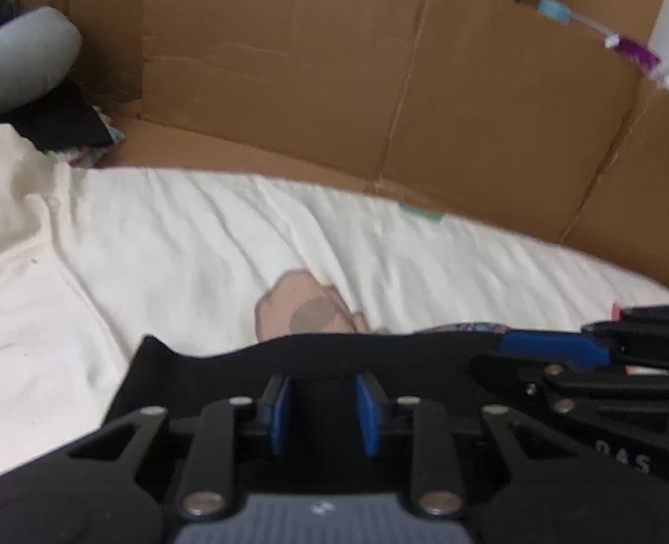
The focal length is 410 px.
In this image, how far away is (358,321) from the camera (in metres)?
0.23

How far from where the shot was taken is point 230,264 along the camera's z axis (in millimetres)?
247

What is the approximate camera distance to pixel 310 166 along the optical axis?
39.7 cm

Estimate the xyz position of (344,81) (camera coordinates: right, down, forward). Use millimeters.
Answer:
(10, -179, 343)

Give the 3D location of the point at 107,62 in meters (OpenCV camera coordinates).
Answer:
(-0.267, -0.252, 0.370)

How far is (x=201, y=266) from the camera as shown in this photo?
0.24 m

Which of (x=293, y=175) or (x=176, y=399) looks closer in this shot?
(x=176, y=399)

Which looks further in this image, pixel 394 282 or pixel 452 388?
pixel 394 282

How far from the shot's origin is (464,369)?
0.17m

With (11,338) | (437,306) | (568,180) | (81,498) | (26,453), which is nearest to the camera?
(81,498)

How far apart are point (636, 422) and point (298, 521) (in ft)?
0.33

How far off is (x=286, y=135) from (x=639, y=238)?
15.51 inches

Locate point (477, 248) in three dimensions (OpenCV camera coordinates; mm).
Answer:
(119, -20, 318)

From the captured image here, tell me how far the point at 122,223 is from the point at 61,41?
0.753 ft

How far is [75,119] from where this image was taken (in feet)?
1.03

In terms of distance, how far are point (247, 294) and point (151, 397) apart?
98mm

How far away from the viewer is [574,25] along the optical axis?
46.1 cm

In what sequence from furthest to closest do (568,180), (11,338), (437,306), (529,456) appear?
(568,180), (437,306), (11,338), (529,456)

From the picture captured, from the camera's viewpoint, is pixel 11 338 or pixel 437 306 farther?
pixel 437 306

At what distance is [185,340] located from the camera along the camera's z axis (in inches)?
7.98

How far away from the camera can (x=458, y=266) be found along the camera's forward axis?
0.30 metres

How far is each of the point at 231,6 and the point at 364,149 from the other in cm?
19.9

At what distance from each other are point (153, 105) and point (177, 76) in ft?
0.17
